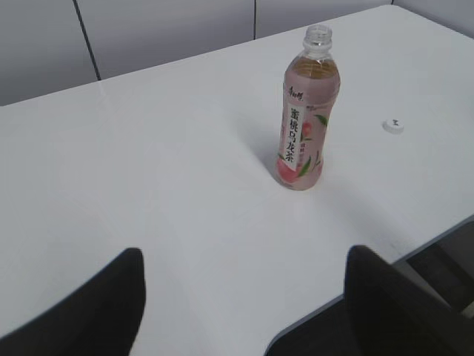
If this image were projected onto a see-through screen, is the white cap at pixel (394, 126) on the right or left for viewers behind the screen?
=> left
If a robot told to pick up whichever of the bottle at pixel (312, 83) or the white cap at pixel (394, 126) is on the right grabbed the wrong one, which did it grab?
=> the bottle
